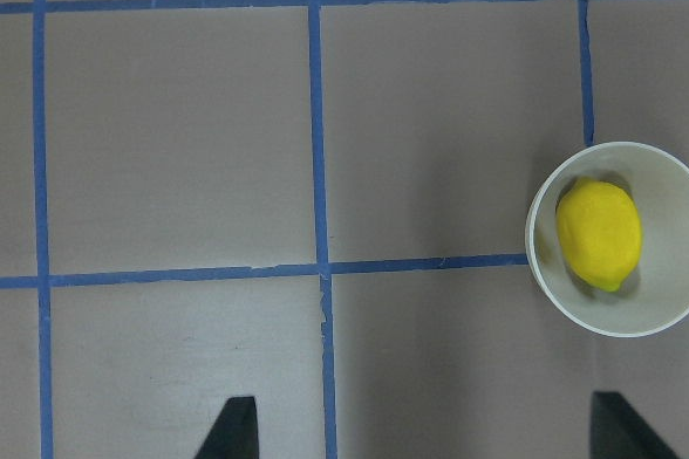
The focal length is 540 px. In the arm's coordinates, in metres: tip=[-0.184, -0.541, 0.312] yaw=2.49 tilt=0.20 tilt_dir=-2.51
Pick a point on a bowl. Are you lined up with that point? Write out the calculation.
Bowl: at (686, 273)
Where the gripper would land: (375, 305)
Gap right in the image: about 0.250 m
Gap up in the image: about 0.025 m
Image right, in the arm's axes = (cos(yaw), sin(yaw)) = (cos(2.49), sin(2.49)) = (-0.795, 0.606)
Image up, in the arm's axes = (-sin(yaw), cos(yaw)) = (-0.606, -0.795)
Move = gap right * image right + gap up * image up = 0.250 * (-0.795, 0.606) + 0.025 * (-0.606, -0.795) = (-0.214, 0.132) m
New position = tip + move = (-0.184, -0.541) + (-0.214, 0.132) = (-0.398, -0.409) m
Length of the move = sqrt((-0.214)^2 + 0.132^2) = 0.251 m
Lined up (within 0.02 m)? 0.251 >= 0.02, so no
